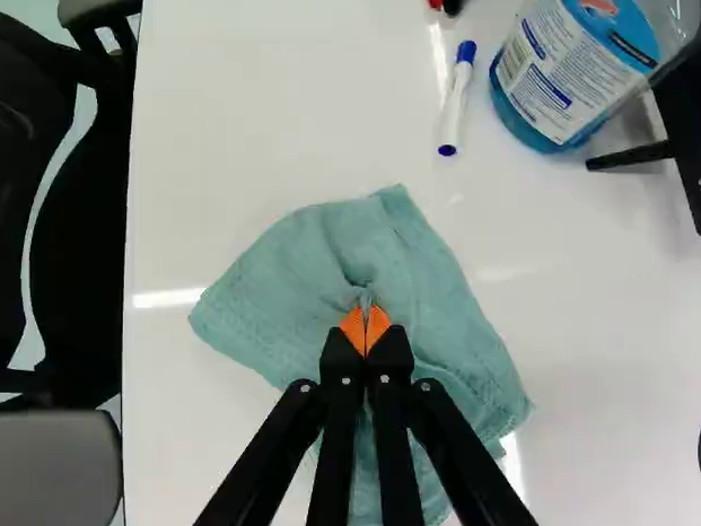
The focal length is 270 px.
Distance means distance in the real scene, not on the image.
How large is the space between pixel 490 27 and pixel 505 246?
0.786 ft

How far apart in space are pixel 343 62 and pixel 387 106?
66 millimetres

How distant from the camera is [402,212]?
22.0cm

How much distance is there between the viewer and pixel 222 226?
9.57 inches

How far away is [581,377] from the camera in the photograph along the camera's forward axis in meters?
0.205

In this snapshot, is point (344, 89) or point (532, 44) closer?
point (532, 44)

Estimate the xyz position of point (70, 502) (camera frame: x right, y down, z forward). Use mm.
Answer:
(-214, 183, 197)

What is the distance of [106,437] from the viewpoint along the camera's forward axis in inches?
8.36

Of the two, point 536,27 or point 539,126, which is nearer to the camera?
point 536,27

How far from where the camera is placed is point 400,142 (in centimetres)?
25.4

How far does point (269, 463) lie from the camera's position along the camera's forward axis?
92mm

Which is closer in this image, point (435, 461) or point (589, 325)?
point (435, 461)

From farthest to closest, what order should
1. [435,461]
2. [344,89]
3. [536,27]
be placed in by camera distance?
1. [344,89]
2. [536,27]
3. [435,461]

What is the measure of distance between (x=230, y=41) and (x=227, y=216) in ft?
0.622

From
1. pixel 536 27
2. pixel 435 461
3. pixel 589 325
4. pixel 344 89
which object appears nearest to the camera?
pixel 435 461

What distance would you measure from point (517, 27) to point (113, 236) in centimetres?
60.3

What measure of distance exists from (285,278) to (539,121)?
24.3cm

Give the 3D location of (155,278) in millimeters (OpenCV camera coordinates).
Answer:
(-165, 13, 236)

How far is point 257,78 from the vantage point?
10.79 inches

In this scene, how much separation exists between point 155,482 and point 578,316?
36.1 cm

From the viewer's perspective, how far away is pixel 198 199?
0.819 ft

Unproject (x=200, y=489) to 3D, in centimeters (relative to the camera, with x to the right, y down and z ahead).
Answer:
(-11.3, 17.0, 20.0)

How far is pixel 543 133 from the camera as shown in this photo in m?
0.225
